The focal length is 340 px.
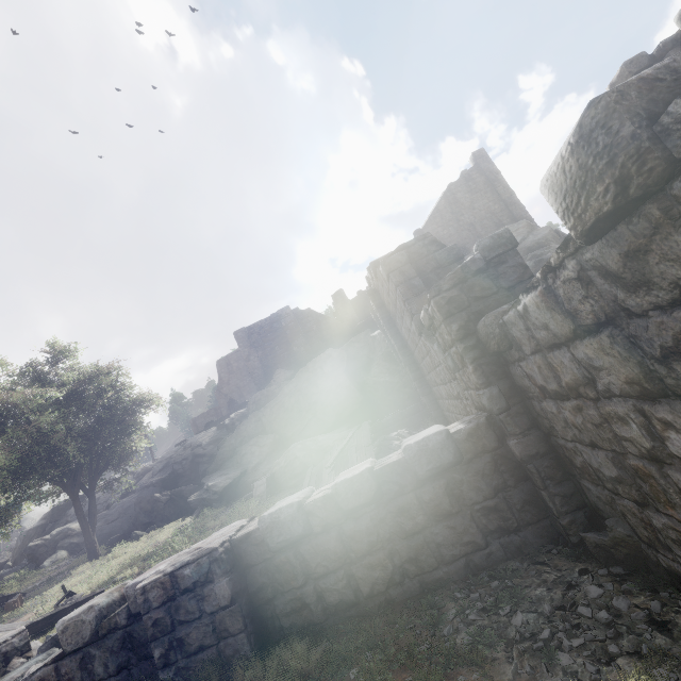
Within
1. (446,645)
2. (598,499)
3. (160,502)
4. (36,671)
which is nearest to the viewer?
(446,645)

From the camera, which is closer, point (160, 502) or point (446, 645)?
point (446, 645)

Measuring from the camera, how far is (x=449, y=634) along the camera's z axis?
11.3ft

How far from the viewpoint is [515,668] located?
9.18 feet

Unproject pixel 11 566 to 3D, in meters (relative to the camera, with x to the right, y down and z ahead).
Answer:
(-37.09, 25.46, 38.34)

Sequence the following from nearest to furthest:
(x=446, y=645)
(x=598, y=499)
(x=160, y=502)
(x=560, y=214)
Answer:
1. (x=560, y=214)
2. (x=446, y=645)
3. (x=598, y=499)
4. (x=160, y=502)

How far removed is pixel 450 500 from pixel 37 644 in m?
9.02

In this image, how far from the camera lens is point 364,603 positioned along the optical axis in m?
4.38

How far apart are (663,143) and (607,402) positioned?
1857mm

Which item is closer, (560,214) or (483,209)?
(560,214)

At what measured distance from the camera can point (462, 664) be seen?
3.02 metres

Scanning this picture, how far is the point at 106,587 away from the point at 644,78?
52.5ft

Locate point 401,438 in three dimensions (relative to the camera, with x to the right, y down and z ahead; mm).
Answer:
(2620, 4214, 14578)

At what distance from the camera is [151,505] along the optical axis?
23734mm

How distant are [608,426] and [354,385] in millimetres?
21838

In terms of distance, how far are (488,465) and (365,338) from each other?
73.6 ft

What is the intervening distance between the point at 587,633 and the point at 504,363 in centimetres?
253

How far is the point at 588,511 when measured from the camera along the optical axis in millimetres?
3893

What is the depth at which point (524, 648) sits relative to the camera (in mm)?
2936

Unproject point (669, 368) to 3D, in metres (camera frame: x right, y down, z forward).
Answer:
(1.73, 0.15, 1.79)

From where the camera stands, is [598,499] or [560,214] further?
[598,499]

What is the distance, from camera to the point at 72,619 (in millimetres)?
4910

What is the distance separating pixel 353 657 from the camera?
3.58 m
